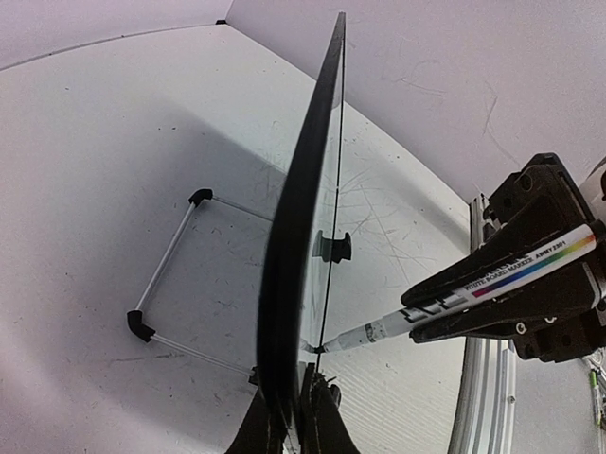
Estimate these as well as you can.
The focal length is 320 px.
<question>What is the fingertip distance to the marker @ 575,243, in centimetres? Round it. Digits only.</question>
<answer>12</answer>
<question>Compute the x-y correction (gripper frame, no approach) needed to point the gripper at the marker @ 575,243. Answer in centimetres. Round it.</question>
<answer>11 right and 4 up</answer>
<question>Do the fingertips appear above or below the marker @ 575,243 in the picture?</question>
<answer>below</answer>
